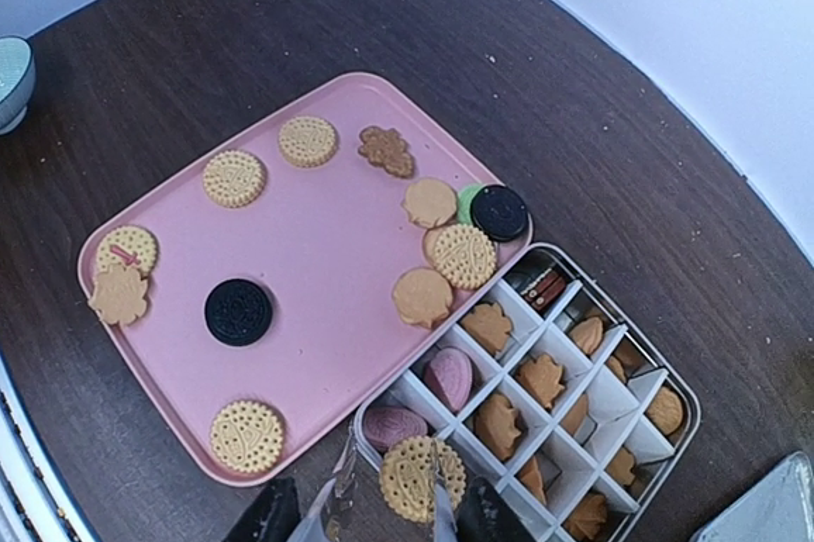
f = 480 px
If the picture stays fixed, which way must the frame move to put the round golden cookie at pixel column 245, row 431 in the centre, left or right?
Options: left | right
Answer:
left
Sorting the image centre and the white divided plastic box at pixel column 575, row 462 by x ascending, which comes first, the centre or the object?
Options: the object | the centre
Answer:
the centre
